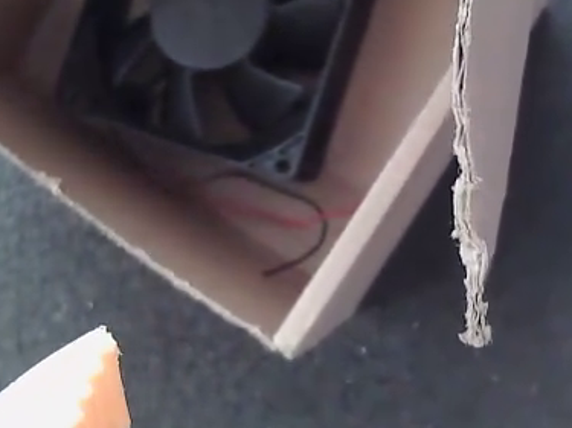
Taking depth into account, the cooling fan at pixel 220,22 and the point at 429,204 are 93 mm apart.
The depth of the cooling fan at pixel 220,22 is 269 mm.
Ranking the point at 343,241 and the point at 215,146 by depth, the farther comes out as the point at 215,146.
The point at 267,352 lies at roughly 296 mm from the camera.
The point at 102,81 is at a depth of 286 mm.
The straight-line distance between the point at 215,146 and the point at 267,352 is 75 mm.
